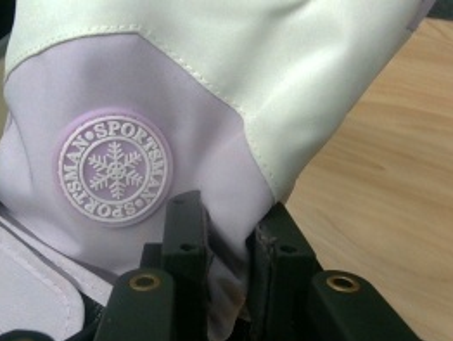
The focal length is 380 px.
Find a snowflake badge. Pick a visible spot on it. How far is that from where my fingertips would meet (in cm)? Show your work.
Where the fingertips would meet: at (214, 229), depth ≈ 11.2 cm
Snowflake badge: at (114, 170), depth ≈ 9.0 cm
Forward = object depth - fingertip depth = 9.0 - 11.2 = -2.2 cm
Right of the fingertips ≈ -2.5 cm
Down from the fingertips ≈ -1.5 cm
Total distance = √(forward² + right² + down²) = √((-2.2)² + (-2.5)² + (-1.5)²) = 3.7 cm
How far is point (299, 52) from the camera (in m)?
0.081
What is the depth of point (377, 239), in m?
0.260
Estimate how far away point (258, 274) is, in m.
0.086
